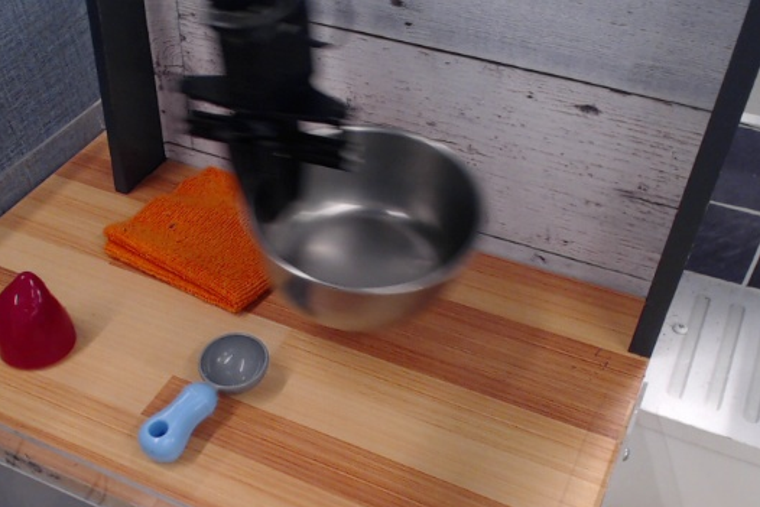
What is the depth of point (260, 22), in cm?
39.5
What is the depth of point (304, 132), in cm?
44.5
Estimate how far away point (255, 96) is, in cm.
42.4
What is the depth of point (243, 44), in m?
0.41
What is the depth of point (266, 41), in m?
0.40
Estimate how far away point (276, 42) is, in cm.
41.1
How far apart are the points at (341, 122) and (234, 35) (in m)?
0.06
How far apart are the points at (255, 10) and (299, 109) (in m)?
0.05
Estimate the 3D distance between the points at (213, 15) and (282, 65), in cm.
4.0
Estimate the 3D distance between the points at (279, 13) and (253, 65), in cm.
2.7
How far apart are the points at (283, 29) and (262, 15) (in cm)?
1.9
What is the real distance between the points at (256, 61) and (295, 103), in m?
0.03
